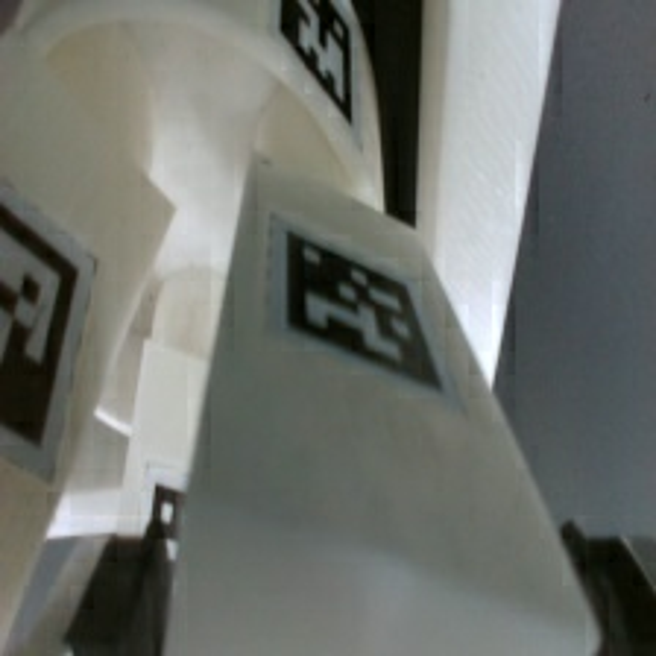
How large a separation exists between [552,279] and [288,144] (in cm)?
10.4

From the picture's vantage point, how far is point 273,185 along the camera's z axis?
3.21 inches

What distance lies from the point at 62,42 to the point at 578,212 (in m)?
0.146

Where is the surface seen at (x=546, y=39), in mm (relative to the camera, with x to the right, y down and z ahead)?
(40, -30, 86)

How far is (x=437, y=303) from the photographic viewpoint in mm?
71

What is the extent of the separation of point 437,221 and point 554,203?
6.2cm

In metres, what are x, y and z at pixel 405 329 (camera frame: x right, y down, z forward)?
(0.010, 0.000, 0.061)

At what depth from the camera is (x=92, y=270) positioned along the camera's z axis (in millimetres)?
84

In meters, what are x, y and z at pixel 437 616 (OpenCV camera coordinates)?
(0.008, 0.013, 0.037)

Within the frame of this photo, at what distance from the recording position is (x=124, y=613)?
0.069 meters

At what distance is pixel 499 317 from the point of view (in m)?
0.126

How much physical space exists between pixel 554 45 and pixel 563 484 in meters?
0.160

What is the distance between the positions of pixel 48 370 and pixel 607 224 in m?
0.160

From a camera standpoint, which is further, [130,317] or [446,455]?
[130,317]

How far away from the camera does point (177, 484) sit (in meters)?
0.121

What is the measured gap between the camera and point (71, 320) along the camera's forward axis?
0.079 meters

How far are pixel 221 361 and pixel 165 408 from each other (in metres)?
0.088

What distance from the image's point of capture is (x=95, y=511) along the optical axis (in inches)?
6.78

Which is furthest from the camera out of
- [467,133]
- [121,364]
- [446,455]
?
[121,364]

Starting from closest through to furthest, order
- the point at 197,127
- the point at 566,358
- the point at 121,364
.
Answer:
1. the point at 197,127
2. the point at 121,364
3. the point at 566,358

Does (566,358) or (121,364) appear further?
(566,358)

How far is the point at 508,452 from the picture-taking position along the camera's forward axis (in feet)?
0.163
